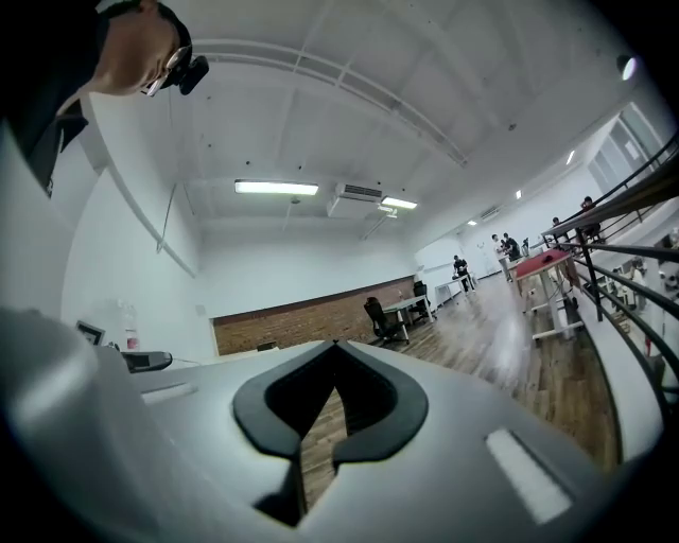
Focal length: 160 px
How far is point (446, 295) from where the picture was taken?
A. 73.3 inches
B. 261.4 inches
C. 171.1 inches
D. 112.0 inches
C
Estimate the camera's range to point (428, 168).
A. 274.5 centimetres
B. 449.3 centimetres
A
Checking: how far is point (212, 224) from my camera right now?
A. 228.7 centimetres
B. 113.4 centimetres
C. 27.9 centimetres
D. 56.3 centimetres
A
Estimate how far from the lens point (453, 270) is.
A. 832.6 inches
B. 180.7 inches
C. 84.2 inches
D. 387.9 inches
B
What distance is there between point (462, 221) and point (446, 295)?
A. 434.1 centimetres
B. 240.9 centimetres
B
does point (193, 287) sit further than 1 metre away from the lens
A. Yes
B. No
A
